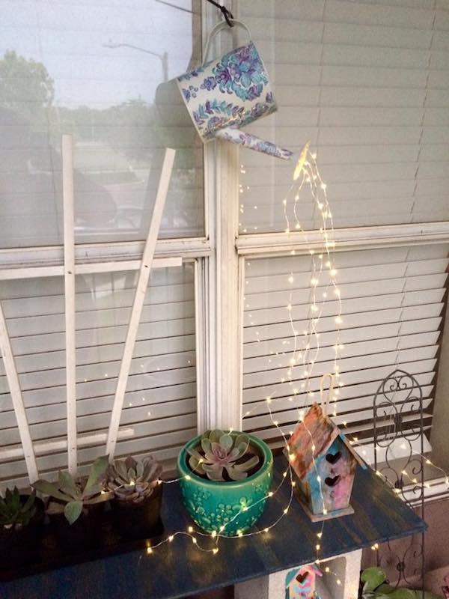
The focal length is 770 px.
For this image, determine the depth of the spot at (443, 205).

Looks like 1.648 metres.

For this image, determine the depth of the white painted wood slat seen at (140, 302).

Looks like 1.364 metres.

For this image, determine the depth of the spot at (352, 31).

Looks like 1.461 metres.

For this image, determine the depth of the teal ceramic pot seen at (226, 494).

Looks like 1.352 metres.

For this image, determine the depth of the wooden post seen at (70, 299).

Looks like 1.324 metres.

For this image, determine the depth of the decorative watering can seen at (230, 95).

Looks like 1.261 metres.

